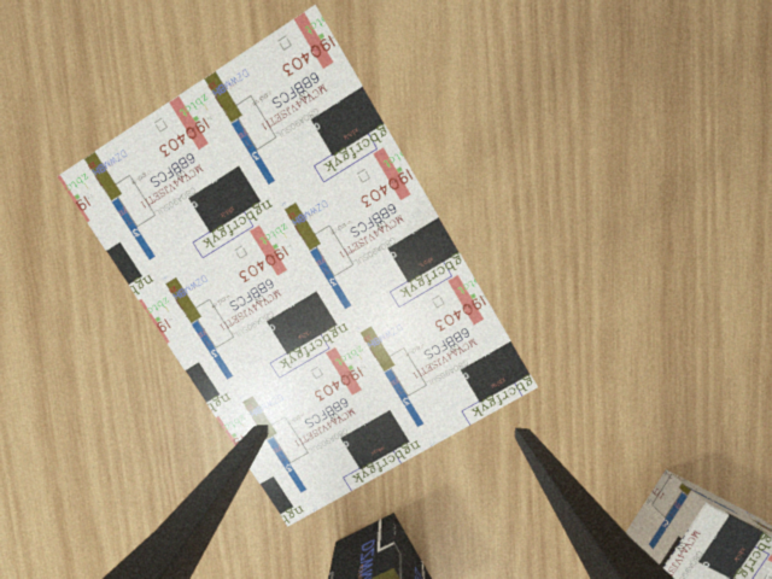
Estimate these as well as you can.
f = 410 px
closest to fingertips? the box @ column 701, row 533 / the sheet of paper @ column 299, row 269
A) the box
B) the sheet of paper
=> B)
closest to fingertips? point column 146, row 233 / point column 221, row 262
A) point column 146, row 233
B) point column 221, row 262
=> B)
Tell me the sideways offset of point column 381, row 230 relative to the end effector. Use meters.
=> 0.007 meters to the left
